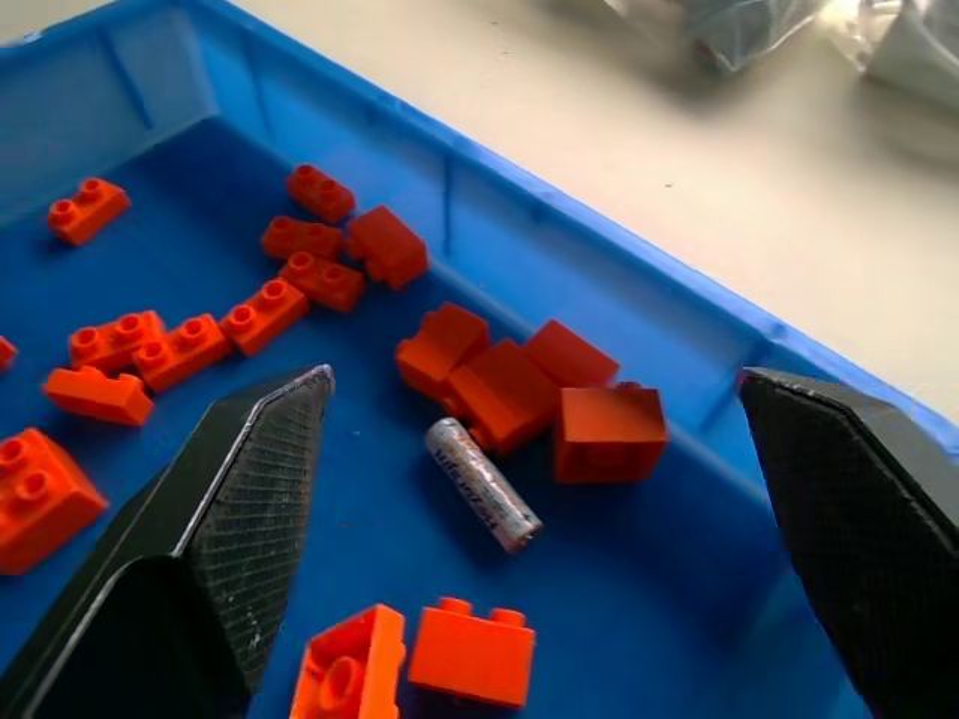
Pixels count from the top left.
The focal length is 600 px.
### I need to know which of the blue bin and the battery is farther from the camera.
The blue bin

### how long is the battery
4.5 centimetres

